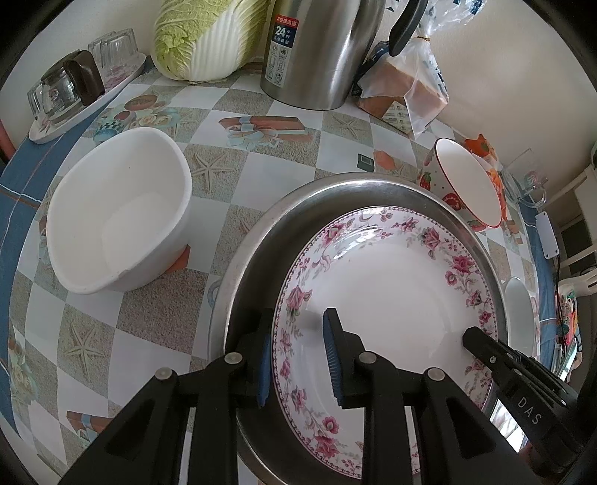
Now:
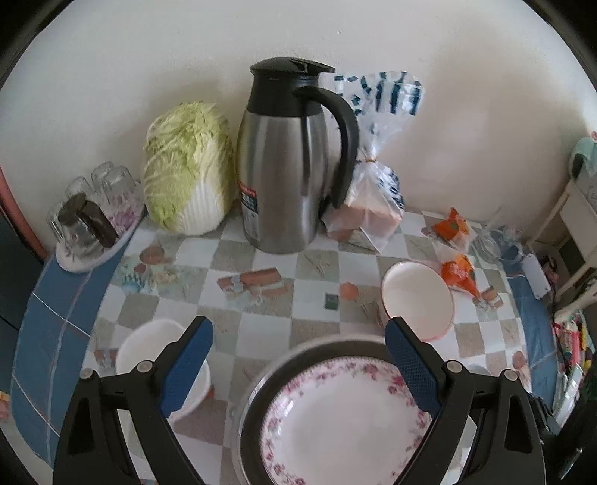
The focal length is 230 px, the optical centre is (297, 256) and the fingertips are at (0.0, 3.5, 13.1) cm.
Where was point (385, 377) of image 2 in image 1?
[445, 256]
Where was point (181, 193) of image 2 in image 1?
[203, 17]
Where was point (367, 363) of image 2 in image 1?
[429, 226]
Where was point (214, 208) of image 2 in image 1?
[234, 47]
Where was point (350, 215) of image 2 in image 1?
[395, 81]
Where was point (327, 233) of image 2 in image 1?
[359, 102]
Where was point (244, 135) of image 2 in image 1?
out of view
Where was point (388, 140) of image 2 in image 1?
[445, 27]
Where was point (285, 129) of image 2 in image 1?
out of view
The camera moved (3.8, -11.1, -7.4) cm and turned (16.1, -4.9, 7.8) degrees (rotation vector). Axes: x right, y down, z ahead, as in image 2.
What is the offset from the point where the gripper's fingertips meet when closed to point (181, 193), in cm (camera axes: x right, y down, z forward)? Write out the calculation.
Same point in image 1: (203, 17)
Lens distortion: too large to triangulate
Estimated depth: about 27.1 cm
Right of the camera: about -15.5 cm
Down from the camera: about -8.4 cm
From the fingertips = (right, down, depth) - fingertips = (-15.5, -8.4, 27.1) - (0.0, 3.5, 13.1) = (-15.5, -11.9, 14.0) cm
Is that point where the fingertips would close? no
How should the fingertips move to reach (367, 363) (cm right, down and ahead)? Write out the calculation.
Same point in image 1: (429, 226)
Lens distortion: too large to triangulate
Estimated depth: about 22.3 cm
Right of the camera: about 7.6 cm
Down from the camera: about 11.7 cm
From the fingertips = (right, down, depth) - fingertips = (7.6, 11.7, 22.3) - (0.0, 3.5, 13.1) = (7.6, 8.2, 9.2) cm
Is that point where the fingertips would close? no
